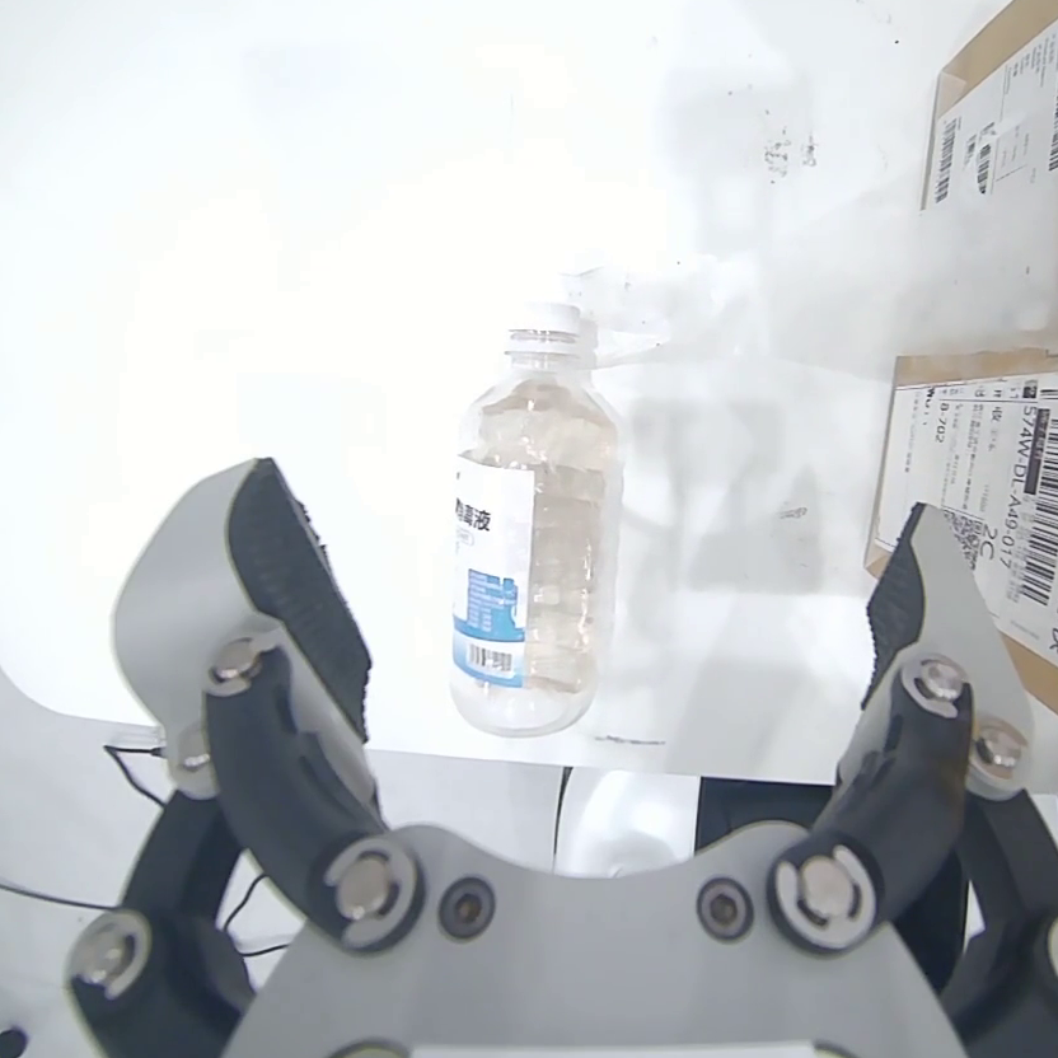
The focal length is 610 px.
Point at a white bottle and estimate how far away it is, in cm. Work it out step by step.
Position in the image: (538, 467)
Opposite edges: (530, 733), (542, 302)
Size in the image = √((542 − 530)² + (733 − 302)²) = 431 px
Physical size ≈ 18.2 cm
Distance = focal length × physical size ÷ size in the image = 610 × 18.2 ÷ 431 = 25.8 cm
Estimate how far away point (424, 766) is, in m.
0.989
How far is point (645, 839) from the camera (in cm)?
62.9
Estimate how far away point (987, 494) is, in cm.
20.8
